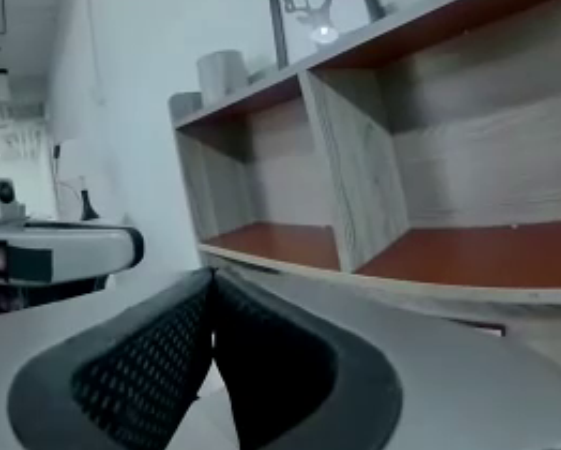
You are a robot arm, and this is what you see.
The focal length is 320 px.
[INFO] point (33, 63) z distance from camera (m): 2.620
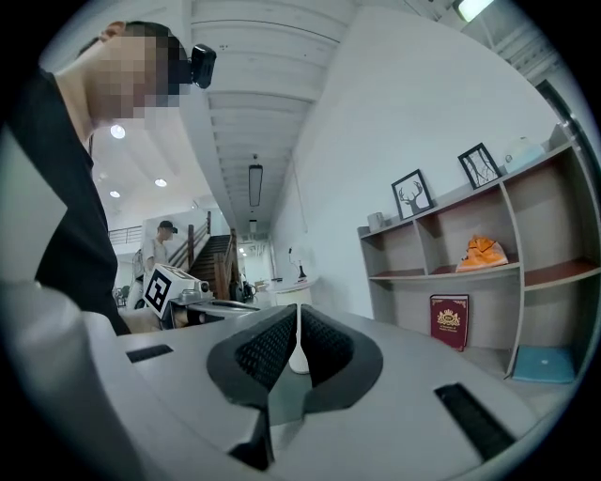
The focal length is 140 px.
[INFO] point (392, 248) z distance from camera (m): 0.664
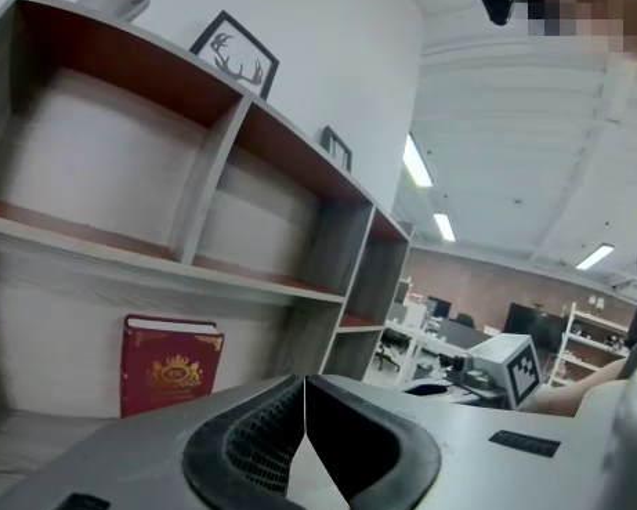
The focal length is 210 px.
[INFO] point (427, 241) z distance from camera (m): 5.050
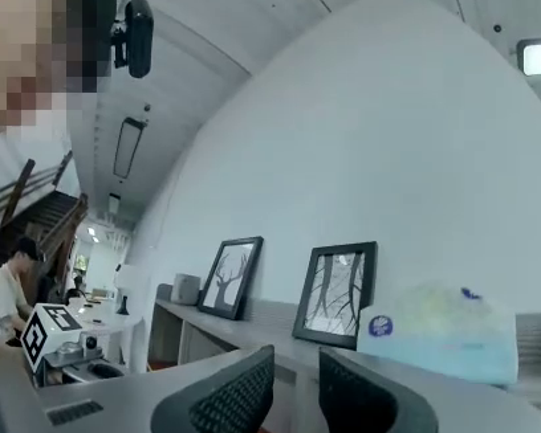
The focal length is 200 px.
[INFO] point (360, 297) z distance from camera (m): 0.232
